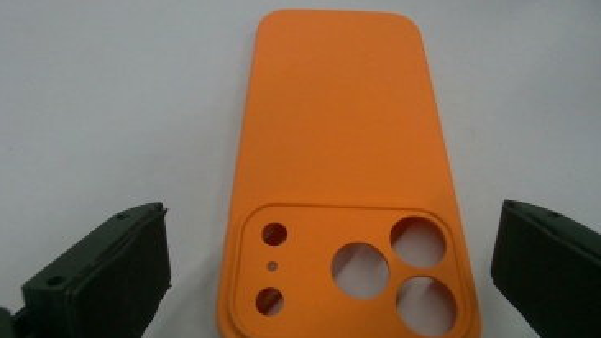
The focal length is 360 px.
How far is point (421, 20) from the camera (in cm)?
18.9
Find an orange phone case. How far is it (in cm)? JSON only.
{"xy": [342, 174], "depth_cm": 12.4}
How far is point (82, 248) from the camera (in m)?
0.067
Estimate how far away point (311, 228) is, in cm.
11.2
